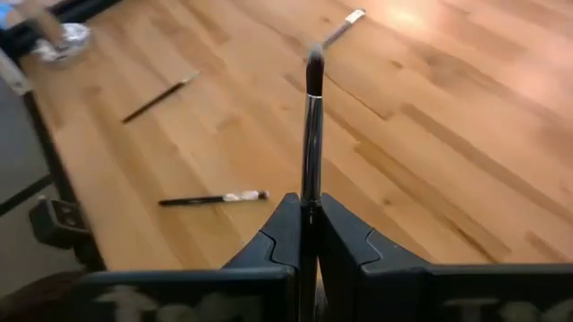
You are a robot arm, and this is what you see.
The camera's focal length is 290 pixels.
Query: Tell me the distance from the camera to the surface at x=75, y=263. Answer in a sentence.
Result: I'd estimate 33.4 centimeters.
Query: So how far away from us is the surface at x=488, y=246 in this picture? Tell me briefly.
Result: Roughly 28.2 centimeters.
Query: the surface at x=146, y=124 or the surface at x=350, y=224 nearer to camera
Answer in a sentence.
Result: The surface at x=350, y=224 is closer to the camera.
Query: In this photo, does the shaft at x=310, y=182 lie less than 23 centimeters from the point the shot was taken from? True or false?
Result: true
